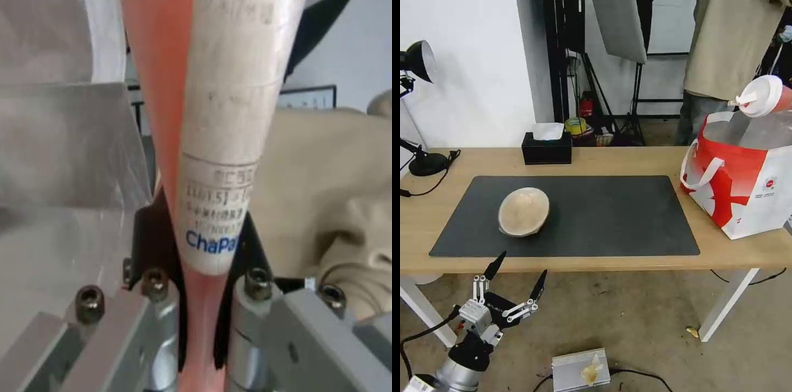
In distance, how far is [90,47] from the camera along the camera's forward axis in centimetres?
27.2

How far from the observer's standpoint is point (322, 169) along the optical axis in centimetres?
76.8

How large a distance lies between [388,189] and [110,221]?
633 millimetres

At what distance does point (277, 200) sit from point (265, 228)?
55mm

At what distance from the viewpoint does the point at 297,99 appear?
2390 millimetres

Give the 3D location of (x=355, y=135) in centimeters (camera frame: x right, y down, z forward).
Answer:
(34.8, -10.1, 77.7)

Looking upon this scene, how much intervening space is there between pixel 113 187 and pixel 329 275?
1.750 feet

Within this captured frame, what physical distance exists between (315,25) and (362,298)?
3.381ft

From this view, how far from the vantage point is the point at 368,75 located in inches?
96.57

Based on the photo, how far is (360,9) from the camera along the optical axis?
94.83 inches

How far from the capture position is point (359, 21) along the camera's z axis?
242.0cm

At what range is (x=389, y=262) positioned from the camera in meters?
0.681

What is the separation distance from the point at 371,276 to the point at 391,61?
7.150ft

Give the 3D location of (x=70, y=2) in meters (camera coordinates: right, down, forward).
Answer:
(-0.101, -0.116, 0.254)

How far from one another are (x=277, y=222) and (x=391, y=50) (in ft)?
7.009

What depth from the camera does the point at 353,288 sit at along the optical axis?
2.132 ft

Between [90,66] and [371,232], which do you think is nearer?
[90,66]

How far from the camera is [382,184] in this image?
2.423 ft

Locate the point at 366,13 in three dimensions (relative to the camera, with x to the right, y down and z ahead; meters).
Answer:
(1.150, -0.936, 2.406)
